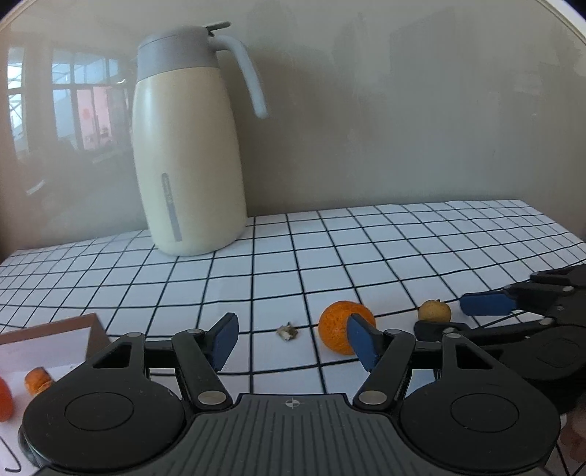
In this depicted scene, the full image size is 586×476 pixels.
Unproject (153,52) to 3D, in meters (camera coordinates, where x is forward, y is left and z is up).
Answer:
(0.207, 0.150, 0.216)

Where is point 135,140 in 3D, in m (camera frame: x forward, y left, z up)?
(0.259, 0.181, 0.130)

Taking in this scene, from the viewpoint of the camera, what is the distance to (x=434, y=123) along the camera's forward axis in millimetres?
377

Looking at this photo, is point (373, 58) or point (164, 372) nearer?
point (164, 372)

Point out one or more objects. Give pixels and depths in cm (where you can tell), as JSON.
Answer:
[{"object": "small scrap", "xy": [288, 331], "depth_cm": 20.7}, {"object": "orange fruit", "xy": [5, 399]}, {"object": "brown-rimmed tray", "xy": [55, 326]}]

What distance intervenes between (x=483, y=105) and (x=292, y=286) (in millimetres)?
476

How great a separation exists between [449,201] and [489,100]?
225mm

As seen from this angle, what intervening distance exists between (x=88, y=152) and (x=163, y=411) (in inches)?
18.32

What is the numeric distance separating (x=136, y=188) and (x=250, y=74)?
258 mm

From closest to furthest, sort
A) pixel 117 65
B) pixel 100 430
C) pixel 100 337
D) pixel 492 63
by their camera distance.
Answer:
pixel 100 430, pixel 100 337, pixel 117 65, pixel 492 63

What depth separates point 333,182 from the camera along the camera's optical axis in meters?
0.415

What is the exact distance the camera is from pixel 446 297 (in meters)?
0.226

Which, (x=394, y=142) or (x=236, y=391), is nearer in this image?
(x=236, y=391)

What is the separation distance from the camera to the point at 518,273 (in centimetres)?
24.1

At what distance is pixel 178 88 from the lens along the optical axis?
0.755 ft

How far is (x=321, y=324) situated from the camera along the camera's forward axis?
0.181m

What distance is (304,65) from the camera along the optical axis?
324 mm

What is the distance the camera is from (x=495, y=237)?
1.035 feet
